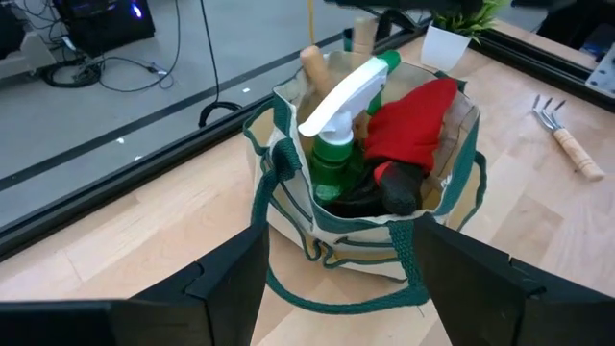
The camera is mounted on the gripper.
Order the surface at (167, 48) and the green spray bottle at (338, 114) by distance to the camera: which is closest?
the green spray bottle at (338, 114)
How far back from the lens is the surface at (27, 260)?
27.6 centimetres
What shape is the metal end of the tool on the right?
Forked, with several prongs
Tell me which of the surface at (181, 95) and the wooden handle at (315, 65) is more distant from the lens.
the surface at (181, 95)
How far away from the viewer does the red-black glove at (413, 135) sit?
23.1 centimetres
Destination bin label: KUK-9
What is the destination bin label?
The destination bin label is KUK-9.
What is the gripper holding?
The gripper isn't holding anything.
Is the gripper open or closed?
Open
